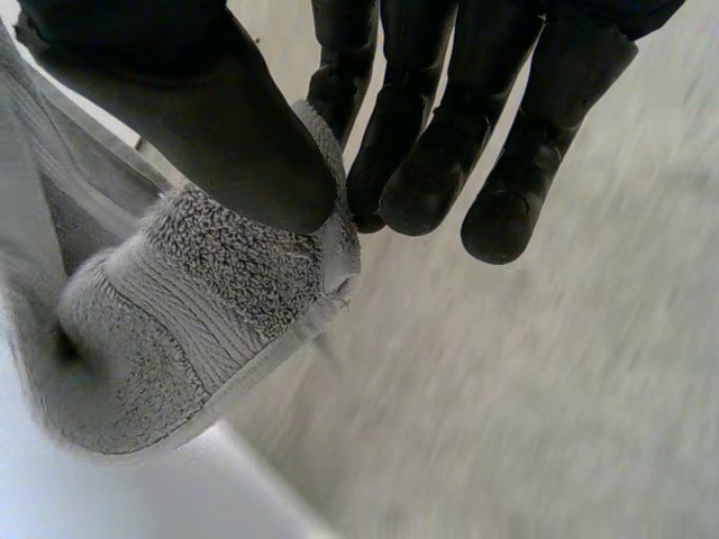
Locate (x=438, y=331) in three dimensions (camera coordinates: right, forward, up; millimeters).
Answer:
(103, 547, -82)

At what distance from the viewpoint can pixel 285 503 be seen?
22.75 inches

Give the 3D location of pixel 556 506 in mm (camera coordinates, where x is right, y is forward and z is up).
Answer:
(209, 456, -251)

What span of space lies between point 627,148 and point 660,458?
0.322m

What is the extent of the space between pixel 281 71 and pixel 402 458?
0.634 m

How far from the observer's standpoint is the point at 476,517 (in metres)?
0.490

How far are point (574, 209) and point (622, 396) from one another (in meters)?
0.206

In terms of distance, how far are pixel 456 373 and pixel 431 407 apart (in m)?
0.051

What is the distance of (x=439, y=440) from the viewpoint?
1.718 feet

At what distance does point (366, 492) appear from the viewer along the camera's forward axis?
554mm

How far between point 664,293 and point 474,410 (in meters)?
0.234

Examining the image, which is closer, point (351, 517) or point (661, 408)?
point (661, 408)

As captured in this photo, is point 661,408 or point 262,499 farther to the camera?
point 262,499

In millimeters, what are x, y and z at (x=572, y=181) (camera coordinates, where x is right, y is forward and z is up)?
(248, 505, 97)

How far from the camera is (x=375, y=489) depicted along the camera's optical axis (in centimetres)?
55.0

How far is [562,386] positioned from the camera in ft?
1.554

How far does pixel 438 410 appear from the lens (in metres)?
0.531

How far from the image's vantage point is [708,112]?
45.4 cm

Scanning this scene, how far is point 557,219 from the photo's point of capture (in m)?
0.505

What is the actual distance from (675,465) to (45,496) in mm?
598
